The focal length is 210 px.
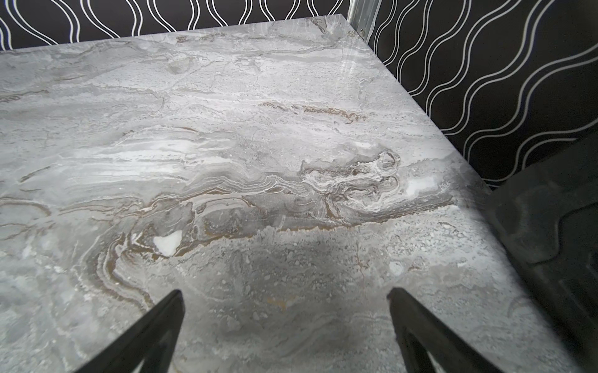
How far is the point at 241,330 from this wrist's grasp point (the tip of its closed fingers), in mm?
69

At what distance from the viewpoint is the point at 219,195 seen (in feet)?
0.615

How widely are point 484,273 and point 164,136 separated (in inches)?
12.11

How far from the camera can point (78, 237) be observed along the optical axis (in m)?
0.163

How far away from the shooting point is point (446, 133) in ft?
0.930

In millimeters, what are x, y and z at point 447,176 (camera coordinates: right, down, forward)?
(156, -6, 206)

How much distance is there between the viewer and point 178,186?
0.189 meters

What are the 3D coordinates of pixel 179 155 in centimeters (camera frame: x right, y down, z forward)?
(-10.9, -2.5, 20.7)

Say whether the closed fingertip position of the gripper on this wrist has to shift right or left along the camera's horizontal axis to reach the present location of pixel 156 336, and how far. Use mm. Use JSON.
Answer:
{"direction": "left", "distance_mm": 49}

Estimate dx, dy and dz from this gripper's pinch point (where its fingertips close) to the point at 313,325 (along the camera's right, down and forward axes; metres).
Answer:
(0.016, 0.041, 0.047)

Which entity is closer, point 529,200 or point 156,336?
point 156,336

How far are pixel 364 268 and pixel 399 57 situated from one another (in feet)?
1.024

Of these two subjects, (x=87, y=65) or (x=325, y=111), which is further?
(x=87, y=65)

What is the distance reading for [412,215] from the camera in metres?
0.186

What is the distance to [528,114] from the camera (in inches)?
7.97

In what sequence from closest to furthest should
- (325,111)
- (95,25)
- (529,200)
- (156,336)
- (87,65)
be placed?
(156,336) < (529,200) < (325,111) < (87,65) < (95,25)

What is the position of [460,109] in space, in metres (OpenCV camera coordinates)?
(0.213, -0.084, 0.259)

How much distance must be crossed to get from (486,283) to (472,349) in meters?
0.138

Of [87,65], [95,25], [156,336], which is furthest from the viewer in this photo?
[95,25]

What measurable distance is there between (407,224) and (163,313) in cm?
18.3

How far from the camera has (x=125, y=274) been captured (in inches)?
5.96

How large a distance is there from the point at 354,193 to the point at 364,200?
0.011 m

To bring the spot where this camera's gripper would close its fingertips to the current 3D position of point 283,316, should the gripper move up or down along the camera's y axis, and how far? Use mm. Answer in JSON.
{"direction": "down", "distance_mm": 36}

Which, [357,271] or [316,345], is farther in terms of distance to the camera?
[357,271]

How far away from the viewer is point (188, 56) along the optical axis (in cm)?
29.4

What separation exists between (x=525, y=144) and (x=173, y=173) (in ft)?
1.134

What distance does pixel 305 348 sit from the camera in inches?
5.36
